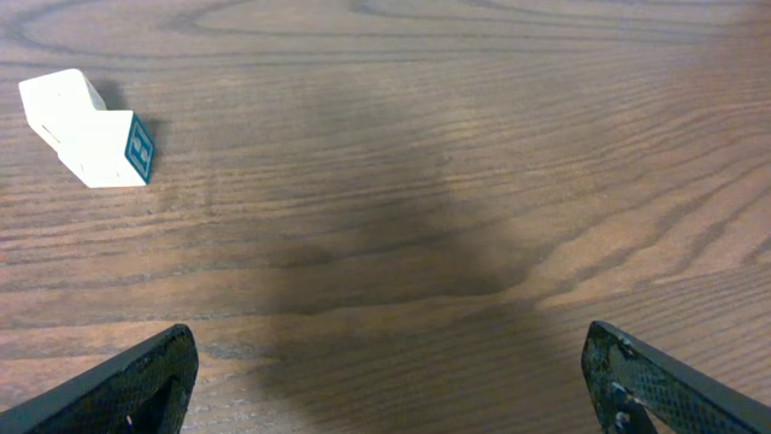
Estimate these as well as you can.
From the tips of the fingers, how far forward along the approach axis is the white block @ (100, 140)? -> 121 mm
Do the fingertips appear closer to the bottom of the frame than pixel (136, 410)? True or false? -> false
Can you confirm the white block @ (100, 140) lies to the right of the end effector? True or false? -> false
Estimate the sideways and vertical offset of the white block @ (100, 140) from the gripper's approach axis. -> left 143 mm / up 24 mm
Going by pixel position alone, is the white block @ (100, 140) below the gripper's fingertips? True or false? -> false
